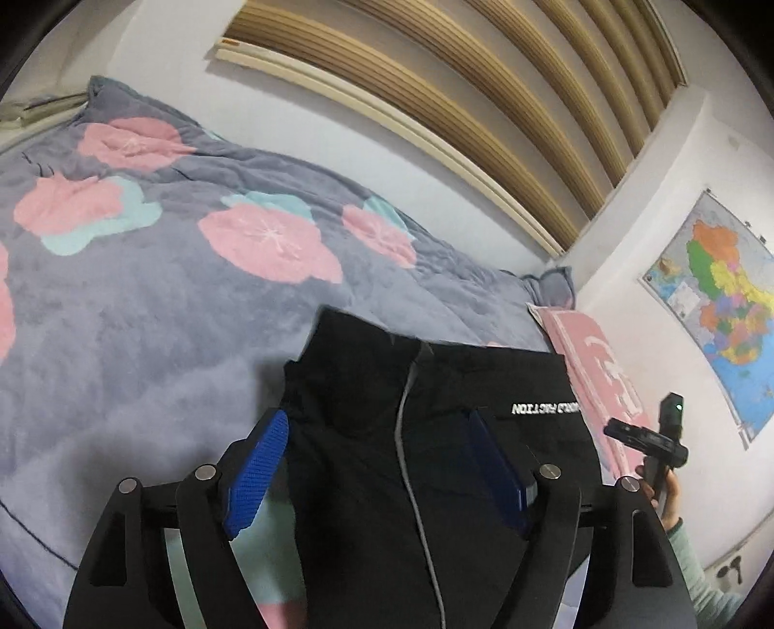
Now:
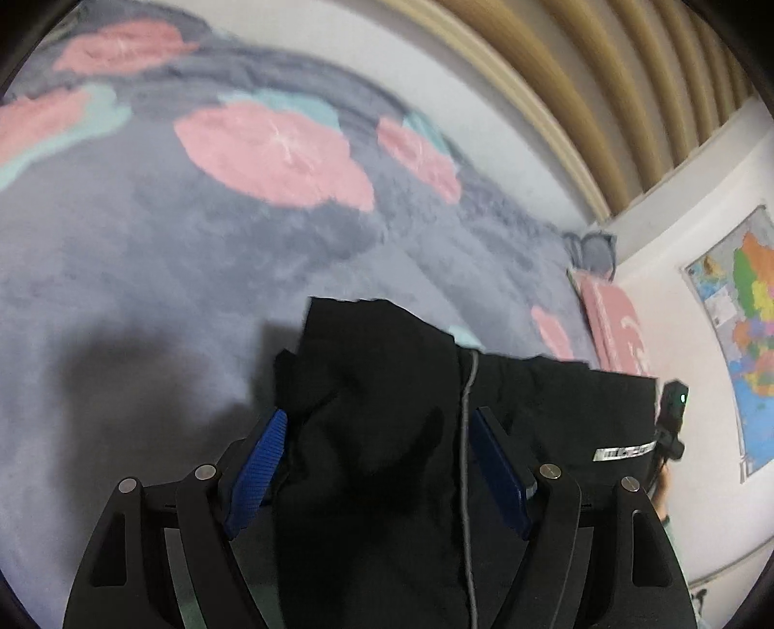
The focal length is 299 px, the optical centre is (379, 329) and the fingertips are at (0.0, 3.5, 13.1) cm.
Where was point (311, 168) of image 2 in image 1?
[295, 256]
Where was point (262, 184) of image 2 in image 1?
[265, 268]
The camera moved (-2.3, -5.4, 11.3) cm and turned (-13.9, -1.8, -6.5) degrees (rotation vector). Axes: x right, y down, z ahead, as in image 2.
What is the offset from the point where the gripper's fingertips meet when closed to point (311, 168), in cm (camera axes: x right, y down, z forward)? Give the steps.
In image 1: (295, 256)
Lens distortion: too large to triangulate
Estimated depth ≈ 26.8 cm
Right of the camera ≈ -7.0 cm
Down from the camera ≈ -16.4 cm
From the fingertips = (right, down, depth) - fingertips = (-7.0, -16.4, 26.8) - (0.0, 3.5, 13.1) = (-7.0, -19.9, 13.7) cm
Between the fingers? no
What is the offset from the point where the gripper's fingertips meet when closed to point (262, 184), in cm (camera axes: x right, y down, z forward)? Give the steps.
In image 1: (265, 268)
Lens distortion: too large to triangulate
Estimated depth ≈ 21.7 cm
Right of the camera ≈ -9.9 cm
Down from the camera ≈ -12.3 cm
From the fingertips = (right, down, depth) - fingertips = (-9.9, -12.3, 21.7) - (0.0, 3.5, 13.1) = (-9.9, -15.8, 8.6) cm
Between the fingers? no
